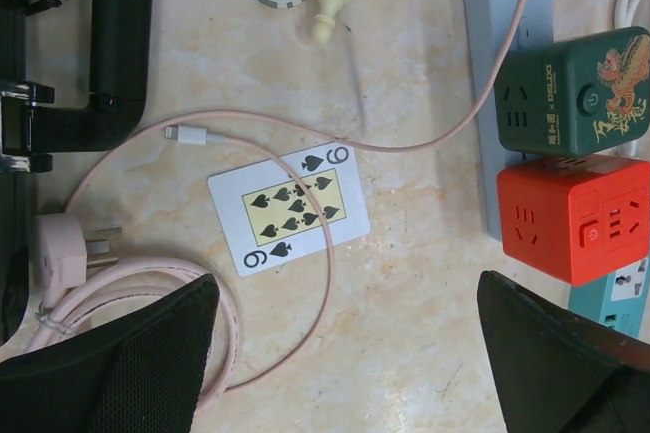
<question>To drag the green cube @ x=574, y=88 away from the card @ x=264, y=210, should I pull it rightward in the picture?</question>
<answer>Yes.</answer>
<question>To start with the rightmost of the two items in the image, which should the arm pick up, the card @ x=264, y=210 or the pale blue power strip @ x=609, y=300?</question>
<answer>The pale blue power strip.</answer>
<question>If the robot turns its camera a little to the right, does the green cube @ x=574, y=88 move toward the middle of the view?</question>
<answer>Yes.</answer>
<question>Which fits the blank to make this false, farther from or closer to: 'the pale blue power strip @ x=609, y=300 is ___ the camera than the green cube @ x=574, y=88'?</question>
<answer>Closer to.</answer>
